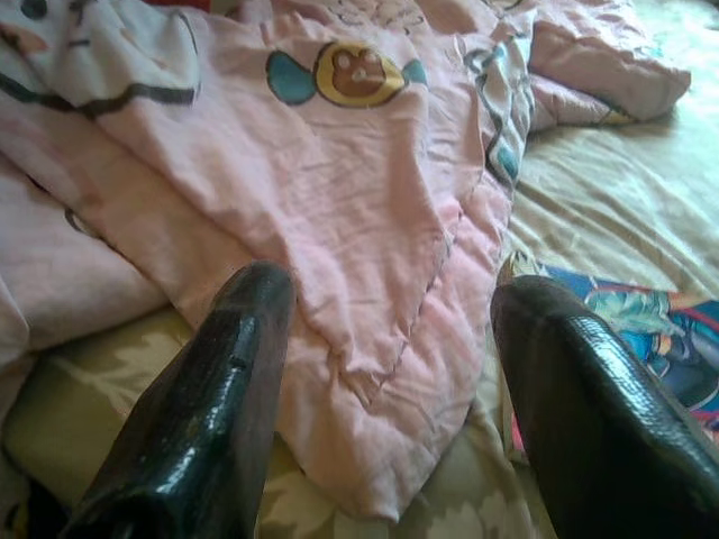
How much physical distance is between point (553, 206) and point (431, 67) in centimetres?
16.8

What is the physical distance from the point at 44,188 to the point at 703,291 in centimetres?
45.7

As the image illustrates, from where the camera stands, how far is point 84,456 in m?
0.237

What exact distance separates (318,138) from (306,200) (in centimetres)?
6.6

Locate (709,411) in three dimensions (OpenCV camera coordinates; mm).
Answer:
(206, 83, 261)

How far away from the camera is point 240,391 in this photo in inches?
2.40

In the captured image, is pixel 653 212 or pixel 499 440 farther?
pixel 653 212

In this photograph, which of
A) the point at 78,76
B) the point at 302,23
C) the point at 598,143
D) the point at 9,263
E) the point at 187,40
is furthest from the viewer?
the point at 598,143

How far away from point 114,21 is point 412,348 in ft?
0.924

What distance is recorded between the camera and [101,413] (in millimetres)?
236

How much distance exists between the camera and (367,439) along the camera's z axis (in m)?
0.218

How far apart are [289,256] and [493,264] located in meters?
0.144

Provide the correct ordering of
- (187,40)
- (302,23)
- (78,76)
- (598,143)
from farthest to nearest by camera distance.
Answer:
1. (598,143)
2. (302,23)
3. (187,40)
4. (78,76)

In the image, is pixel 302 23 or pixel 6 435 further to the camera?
pixel 302 23

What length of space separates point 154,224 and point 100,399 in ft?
0.320

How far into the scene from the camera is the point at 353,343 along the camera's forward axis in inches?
9.55

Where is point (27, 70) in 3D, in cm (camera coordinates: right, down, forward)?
(-19.8, -12.0, 26.7)

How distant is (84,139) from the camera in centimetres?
26.0

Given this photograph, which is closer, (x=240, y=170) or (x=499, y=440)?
(x=499, y=440)

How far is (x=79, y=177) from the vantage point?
25.3cm

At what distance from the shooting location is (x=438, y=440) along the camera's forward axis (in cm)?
22.9

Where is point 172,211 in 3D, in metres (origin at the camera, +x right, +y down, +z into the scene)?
(-0.105, -0.033, 0.254)

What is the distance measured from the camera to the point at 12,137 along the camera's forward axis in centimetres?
25.2
